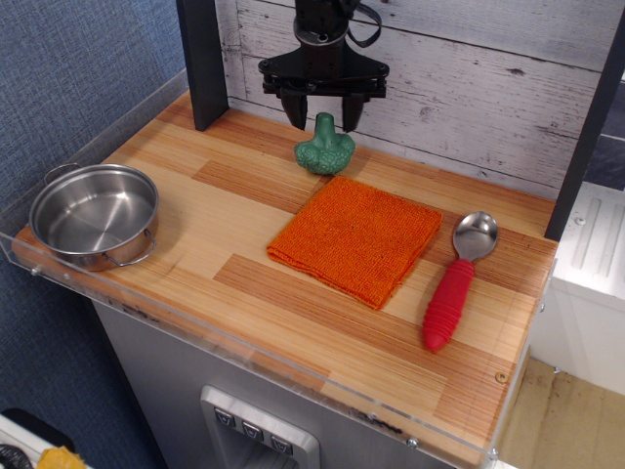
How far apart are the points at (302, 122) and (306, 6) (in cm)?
12.6
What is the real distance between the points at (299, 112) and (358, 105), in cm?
5.2
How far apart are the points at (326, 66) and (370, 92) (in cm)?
5.0
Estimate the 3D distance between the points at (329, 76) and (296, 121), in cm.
6.3
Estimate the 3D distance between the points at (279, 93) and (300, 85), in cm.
2.0
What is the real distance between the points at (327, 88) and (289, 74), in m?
0.035
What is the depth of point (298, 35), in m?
0.428
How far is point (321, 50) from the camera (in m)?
0.439
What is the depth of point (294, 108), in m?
0.498
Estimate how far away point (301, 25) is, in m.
0.426
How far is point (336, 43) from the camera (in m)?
0.426
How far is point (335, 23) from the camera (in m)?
0.419
